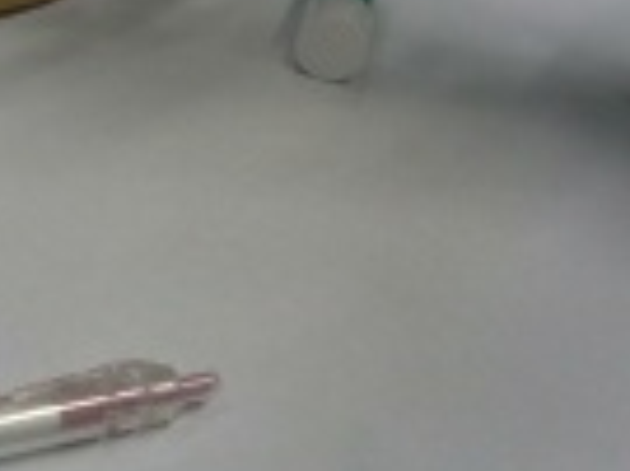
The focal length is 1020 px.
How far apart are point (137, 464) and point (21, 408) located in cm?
2.7

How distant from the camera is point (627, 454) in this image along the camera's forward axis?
0.256 m

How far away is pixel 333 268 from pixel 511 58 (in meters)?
0.190

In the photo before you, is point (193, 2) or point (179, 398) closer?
point (179, 398)

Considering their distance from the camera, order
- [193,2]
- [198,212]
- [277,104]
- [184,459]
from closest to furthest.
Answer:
[184,459], [198,212], [277,104], [193,2]

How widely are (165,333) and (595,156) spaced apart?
0.200 metres

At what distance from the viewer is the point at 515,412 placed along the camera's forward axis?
256mm

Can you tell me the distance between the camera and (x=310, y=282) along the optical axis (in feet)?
0.897

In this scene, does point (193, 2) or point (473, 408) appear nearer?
point (473, 408)

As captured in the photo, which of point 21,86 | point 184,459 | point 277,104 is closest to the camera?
point 184,459

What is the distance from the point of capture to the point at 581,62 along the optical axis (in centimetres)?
45.3

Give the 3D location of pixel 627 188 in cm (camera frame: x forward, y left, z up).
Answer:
(36.8, -10.3, 1.6)

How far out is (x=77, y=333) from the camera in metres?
0.231

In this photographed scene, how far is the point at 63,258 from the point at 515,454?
116mm

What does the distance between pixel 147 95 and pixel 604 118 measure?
0.183 metres

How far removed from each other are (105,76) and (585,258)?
0.161 m

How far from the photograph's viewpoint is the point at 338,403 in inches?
9.44

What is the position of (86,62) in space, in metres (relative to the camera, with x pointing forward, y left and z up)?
(0.336, 0.078, 0.059)

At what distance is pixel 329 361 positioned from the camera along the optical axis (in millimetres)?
251

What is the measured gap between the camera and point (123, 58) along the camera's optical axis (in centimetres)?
34.5

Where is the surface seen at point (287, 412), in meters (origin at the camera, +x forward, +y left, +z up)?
(0.232, 0.007, -0.040)

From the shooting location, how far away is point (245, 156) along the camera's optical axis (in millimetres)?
315

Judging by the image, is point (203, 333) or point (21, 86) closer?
point (203, 333)
